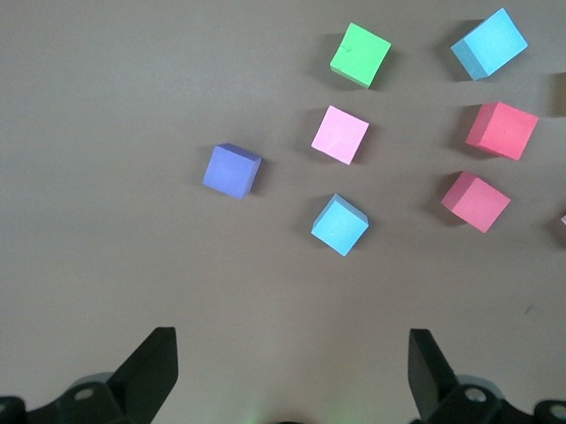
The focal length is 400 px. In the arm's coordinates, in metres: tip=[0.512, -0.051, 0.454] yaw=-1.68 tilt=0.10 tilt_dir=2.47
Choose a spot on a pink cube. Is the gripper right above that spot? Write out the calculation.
Pink cube: pixel (341, 131)
Going straight down, the gripper lands at: (325, 192)
Gap right in the image ~ 0.025 m
Gap up in the image ~ 0.093 m
Image right, in the arm's axes = (cos(yaw), sin(yaw)) = (cos(-1.68), sin(-1.68)) = (-0.109, -0.994)
Image up, in the arm's axes = (-sin(yaw), cos(yaw)) = (0.994, -0.109)
Move = gap right * image right + gap up * image up = 0.025 * (-0.109, -0.994) + 0.093 * (0.994, -0.109) = (0.090, -0.035) m
New position = tip + move = (0.512, -0.051) + (0.090, -0.035) = (0.602, -0.086) m
Length of the move = sqrt(0.090**2 + (-0.035)**2) = 0.097 m
Lined up (within 0.02 m)? 0.097 >= 0.02, so no
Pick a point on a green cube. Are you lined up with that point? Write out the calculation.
Green cube: pixel (360, 55)
Going straight down, the gripper lands at: (325, 192)
Gap right in the image ~ 0.049 m
Gap up in the image ~ 0.192 m
Image right, in the arm's axes = (cos(yaw), sin(yaw)) = (cos(-1.68), sin(-1.68)) = (-0.109, -0.994)
Image up, in the arm's axes = (-sin(yaw), cos(yaw)) = (0.994, -0.109)
Move = gap right * image right + gap up * image up = 0.049 * (-0.109, -0.994) + 0.192 * (0.994, -0.109) = (0.186, -0.070) m
New position = tip + move = (0.512, -0.051) + (0.186, -0.070) = (0.698, -0.121) m
Length of the move = sqrt(0.186**2 + (-0.070)**2) = 0.199 m
Lined up (within 0.02 m)? 0.199 >= 0.02, so no
